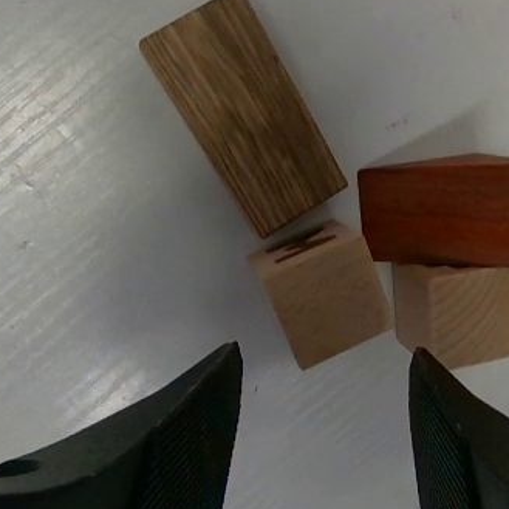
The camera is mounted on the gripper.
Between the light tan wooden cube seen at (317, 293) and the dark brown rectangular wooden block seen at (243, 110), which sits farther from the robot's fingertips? The dark brown rectangular wooden block
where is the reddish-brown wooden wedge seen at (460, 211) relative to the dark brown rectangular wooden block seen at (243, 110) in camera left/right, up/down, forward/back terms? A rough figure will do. 60 mm right; 25 mm down; 16 mm forward
